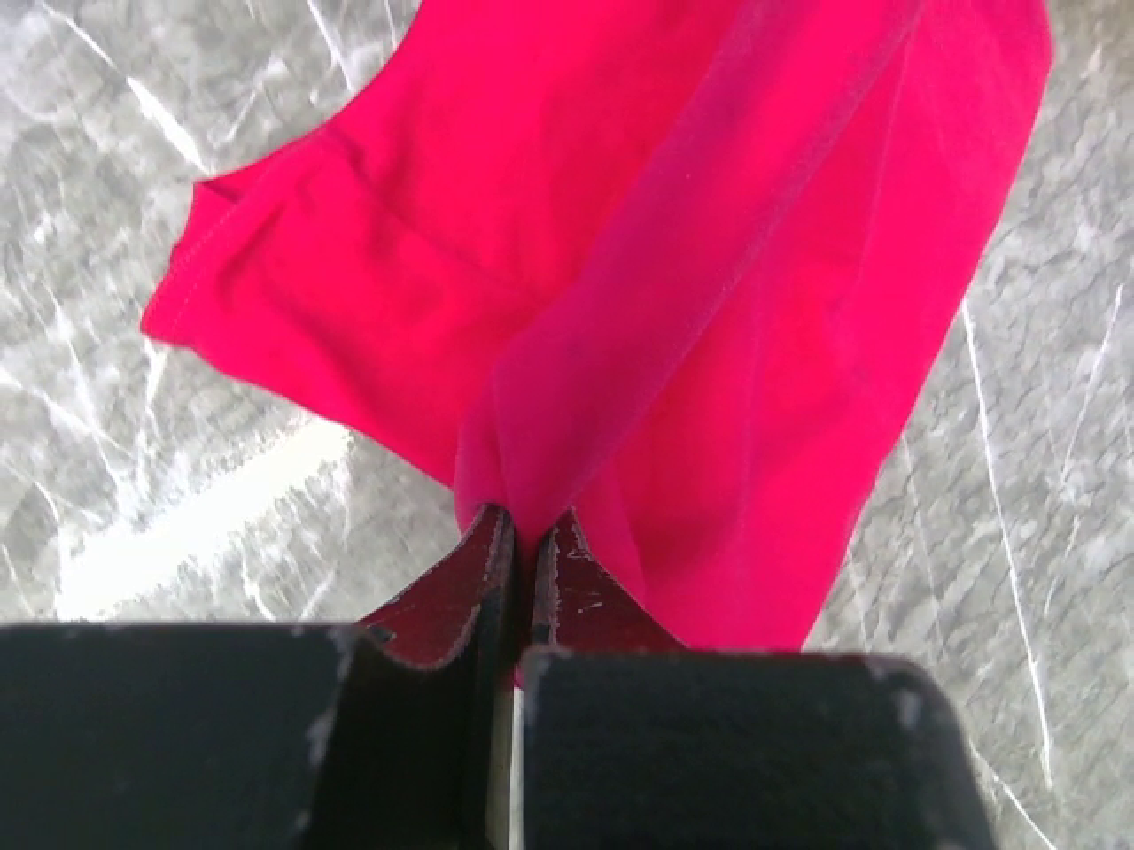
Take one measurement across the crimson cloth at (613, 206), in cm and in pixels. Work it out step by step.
Actual size ≈ 23.7 cm
Endpoints: (364, 92), (934, 354)
Size in the image = √((934 - 364)² + (354 - 92)²) = 627 px
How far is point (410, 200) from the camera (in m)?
0.232
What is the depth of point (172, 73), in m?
0.224
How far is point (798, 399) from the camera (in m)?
0.259
